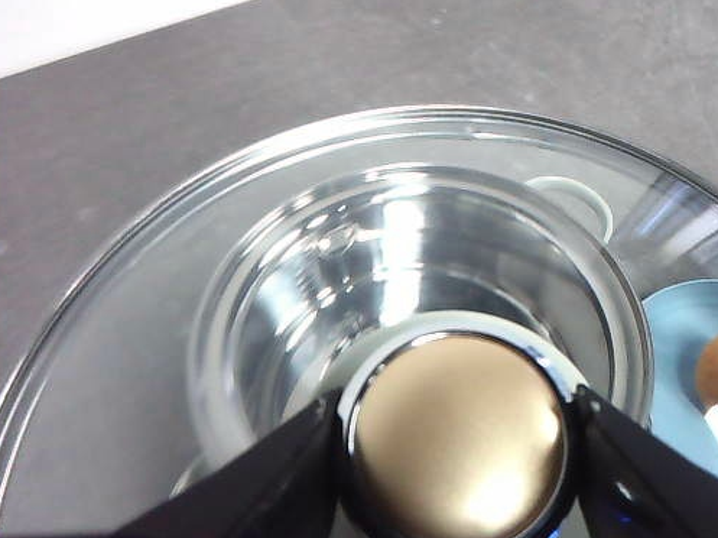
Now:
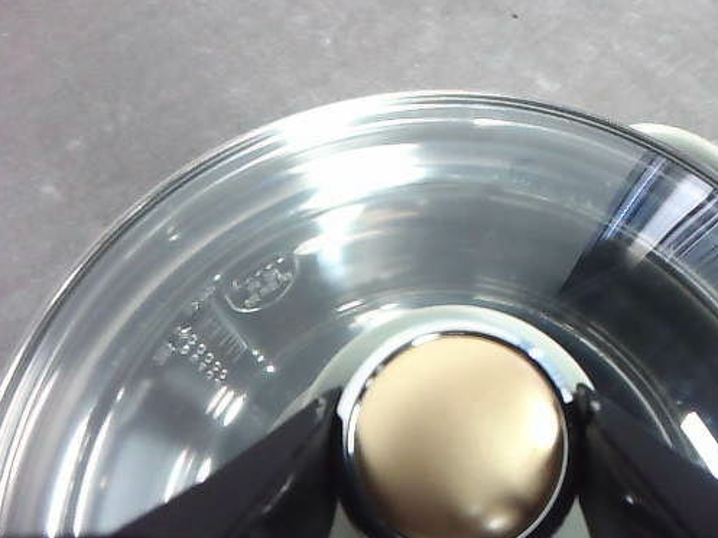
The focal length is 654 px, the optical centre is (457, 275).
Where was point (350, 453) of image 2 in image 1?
moved
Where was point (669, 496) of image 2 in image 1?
on the gripper
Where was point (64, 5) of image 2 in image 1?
[205, 85]
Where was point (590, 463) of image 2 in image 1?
on the gripper
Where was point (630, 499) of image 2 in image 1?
on the gripper
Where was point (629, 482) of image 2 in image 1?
on the gripper
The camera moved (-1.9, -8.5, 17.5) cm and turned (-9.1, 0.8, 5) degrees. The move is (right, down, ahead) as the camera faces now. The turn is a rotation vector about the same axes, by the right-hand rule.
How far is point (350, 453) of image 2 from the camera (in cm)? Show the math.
Match in image 1: it moved, so can't triangulate
Depth ≈ 11.0 cm
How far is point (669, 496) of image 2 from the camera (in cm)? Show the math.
Match in image 1: it moves with the camera, so can't triangulate
Depth ≈ 8.6 cm
